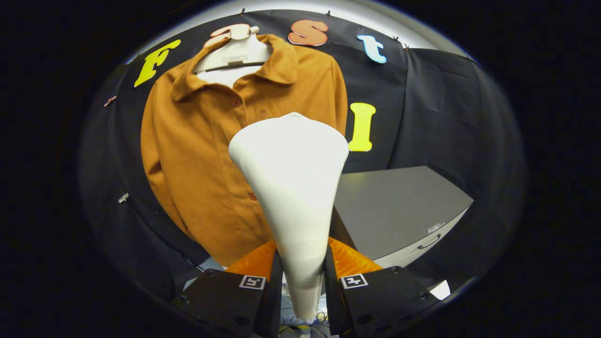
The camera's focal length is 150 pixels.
the brown-orange shirt located at x=202, y=155 depth estimate (millimetres)	229
sensor-to-grey cabinet located at x=399, y=206 distance (millimetres)	384
camera distance the surface at x=404, y=151 minus the surface at x=371, y=211 (millimetres)	569
estimated depth of the surface at x=365, y=266 (millimetres)	80
